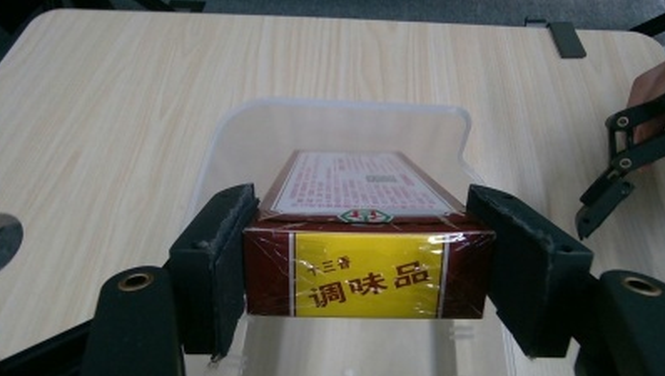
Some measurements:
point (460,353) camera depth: 8.3 inches
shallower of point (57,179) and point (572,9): point (57,179)
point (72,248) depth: 9.6 inches
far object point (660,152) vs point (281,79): point (281,79)
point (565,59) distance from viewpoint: 12.8 inches
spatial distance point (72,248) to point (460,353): 10.3 inches
